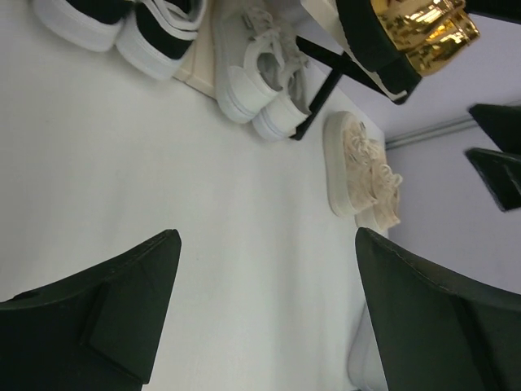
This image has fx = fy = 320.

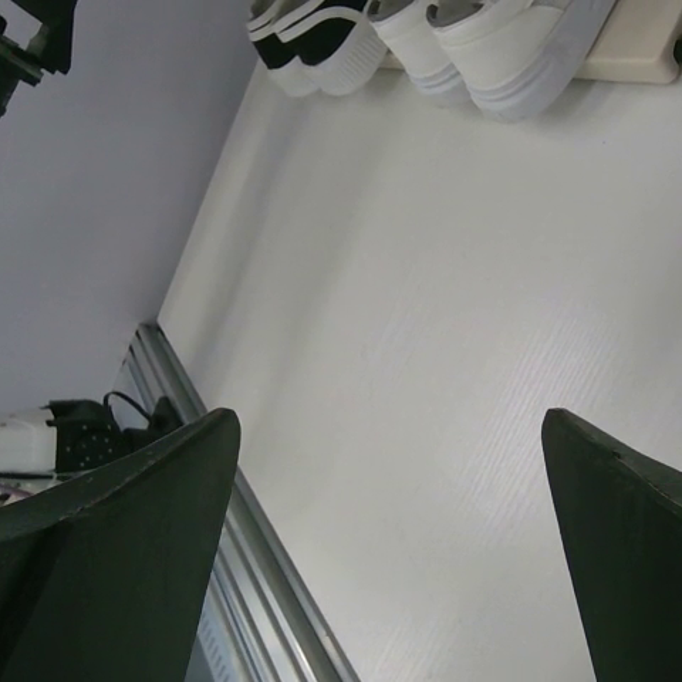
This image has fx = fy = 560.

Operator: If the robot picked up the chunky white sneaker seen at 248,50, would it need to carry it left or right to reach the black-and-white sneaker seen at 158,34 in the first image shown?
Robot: left
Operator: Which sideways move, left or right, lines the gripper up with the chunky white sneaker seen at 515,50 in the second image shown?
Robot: right
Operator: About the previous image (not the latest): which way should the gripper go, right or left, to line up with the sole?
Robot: left
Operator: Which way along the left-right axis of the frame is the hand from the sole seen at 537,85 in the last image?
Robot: left
